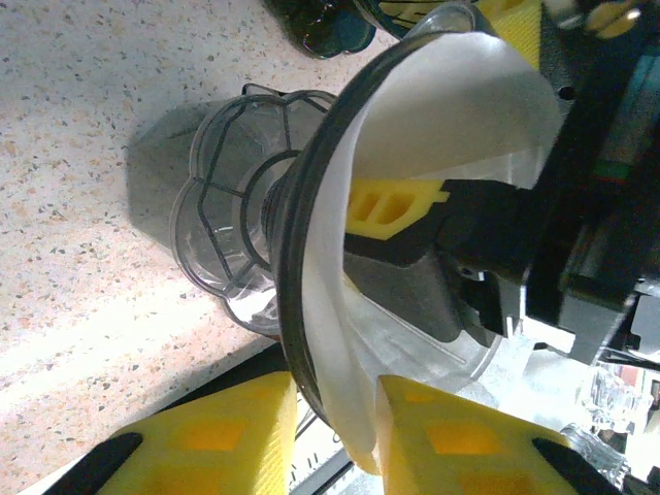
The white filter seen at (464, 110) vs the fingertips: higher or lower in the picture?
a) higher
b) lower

a) higher

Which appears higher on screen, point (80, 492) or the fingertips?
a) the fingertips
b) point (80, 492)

a) the fingertips

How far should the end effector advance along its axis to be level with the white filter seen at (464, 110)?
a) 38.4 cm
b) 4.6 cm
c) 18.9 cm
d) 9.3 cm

b) 4.6 cm

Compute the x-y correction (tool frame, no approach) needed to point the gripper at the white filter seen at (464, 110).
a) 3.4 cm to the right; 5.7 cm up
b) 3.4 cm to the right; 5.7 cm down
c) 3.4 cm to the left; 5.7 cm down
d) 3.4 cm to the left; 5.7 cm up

a) 3.4 cm to the right; 5.7 cm up

